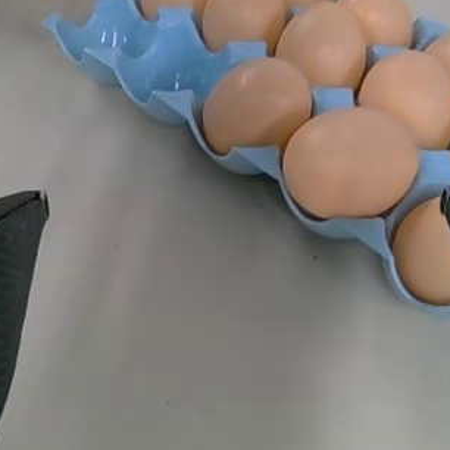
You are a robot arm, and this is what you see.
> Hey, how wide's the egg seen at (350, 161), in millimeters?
47 mm wide.
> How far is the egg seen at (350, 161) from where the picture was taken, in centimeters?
That's 20.1 cm.
